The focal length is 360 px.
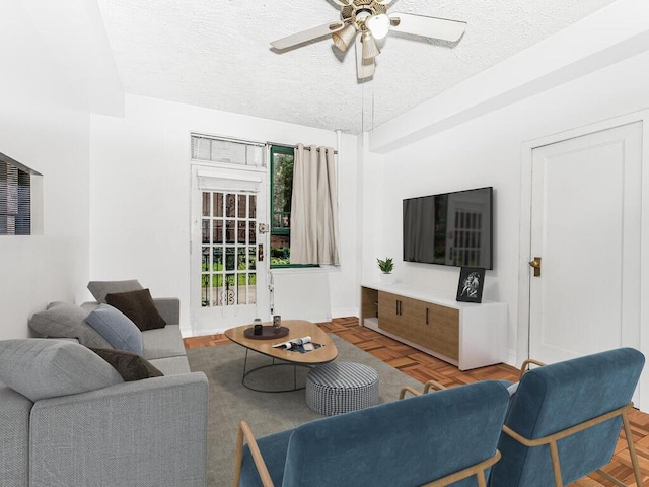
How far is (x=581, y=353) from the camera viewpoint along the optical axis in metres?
2.85

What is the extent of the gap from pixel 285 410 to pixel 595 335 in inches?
95.4

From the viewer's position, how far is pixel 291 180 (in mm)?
4980

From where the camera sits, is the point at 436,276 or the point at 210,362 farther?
the point at 436,276

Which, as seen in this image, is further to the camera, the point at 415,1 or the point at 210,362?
the point at 210,362

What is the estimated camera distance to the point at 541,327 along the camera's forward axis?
318cm

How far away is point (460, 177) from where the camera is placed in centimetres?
397

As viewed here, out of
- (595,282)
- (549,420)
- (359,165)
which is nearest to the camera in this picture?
(549,420)

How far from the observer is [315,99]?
4.07 m

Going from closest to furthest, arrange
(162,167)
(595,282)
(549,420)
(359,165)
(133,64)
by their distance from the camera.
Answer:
(549,420) < (595,282) < (133,64) < (162,167) < (359,165)

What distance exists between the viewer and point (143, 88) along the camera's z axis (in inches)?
151

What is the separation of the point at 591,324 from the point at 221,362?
3.15 meters

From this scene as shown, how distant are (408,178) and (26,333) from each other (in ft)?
13.8

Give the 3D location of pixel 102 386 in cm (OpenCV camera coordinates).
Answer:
(-86, 55, 138)

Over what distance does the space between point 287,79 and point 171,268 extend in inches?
97.8

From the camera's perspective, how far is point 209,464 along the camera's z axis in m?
1.89

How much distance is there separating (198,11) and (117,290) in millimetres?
2382

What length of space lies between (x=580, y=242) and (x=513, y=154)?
103 cm

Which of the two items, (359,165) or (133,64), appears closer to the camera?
(133,64)

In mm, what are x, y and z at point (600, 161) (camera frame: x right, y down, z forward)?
(2096, -619, 2709)

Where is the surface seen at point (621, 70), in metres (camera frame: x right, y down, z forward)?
(2.15, -1.25, 2.59)

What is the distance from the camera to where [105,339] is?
221cm

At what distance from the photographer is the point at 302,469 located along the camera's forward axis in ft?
2.67
